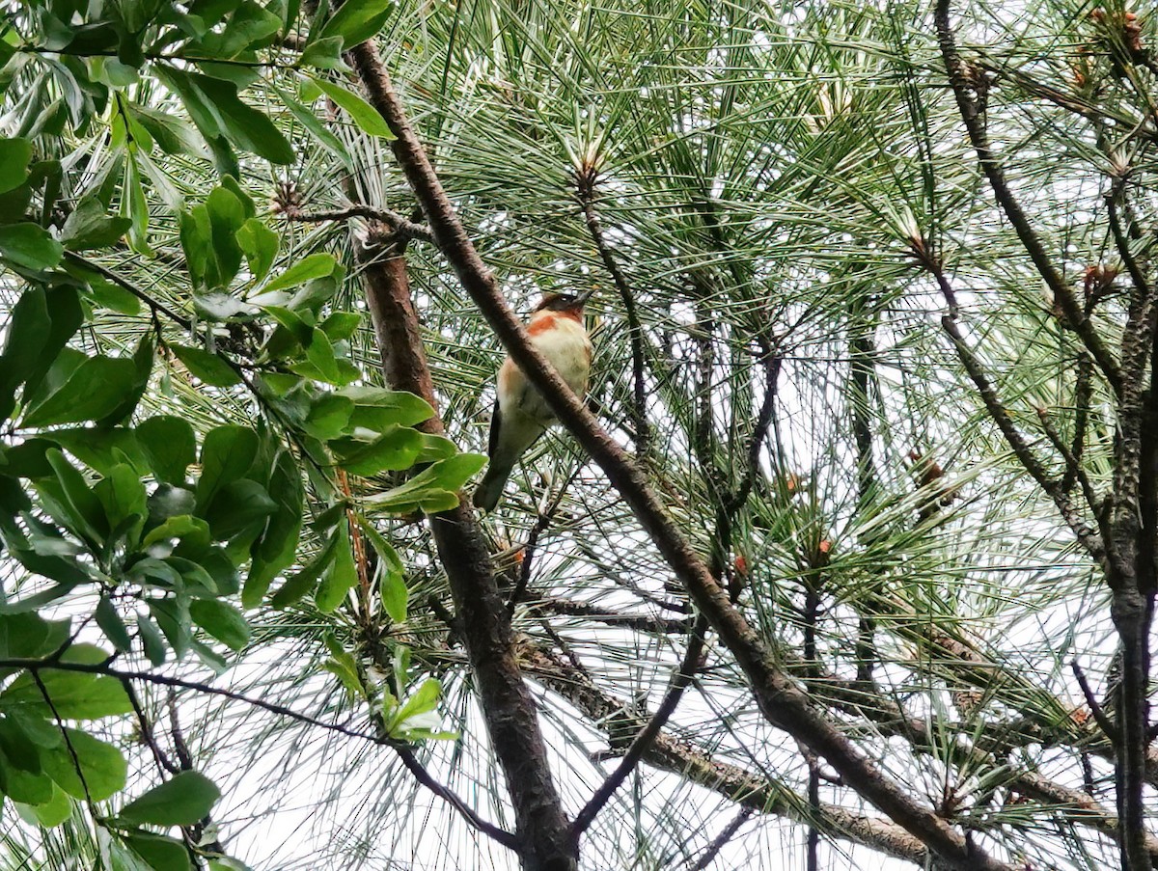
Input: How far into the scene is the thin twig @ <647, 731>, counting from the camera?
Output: Its depth is about 0.94 m.
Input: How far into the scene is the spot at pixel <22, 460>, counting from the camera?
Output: Its depth is about 0.66 m.
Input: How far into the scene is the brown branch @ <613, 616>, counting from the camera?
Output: Its depth is about 1.05 m.
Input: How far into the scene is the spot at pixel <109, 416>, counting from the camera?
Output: Its depth is about 0.67 m.
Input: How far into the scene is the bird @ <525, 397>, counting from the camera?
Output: Its depth is about 1.15 m.
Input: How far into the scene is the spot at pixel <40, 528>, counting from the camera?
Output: Its depth is about 0.64 m.
